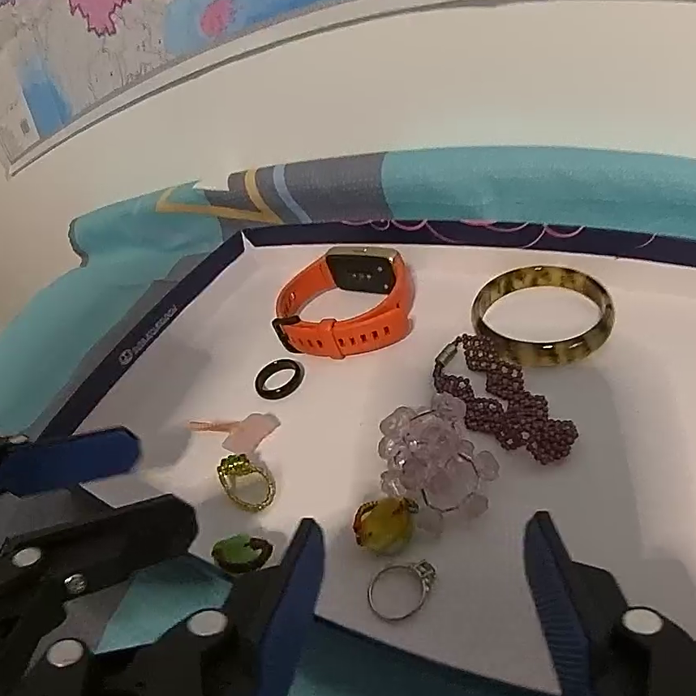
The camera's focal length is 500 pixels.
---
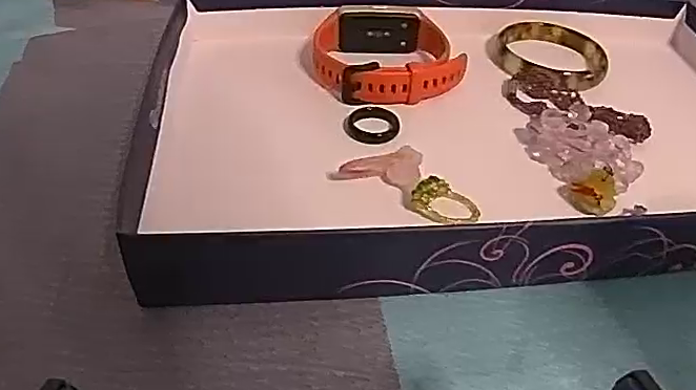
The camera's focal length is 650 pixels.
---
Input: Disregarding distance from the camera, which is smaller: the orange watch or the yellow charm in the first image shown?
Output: The yellow charm.
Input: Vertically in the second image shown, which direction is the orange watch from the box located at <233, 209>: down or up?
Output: Up.
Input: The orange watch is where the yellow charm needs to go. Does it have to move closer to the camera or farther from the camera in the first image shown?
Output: Farther.
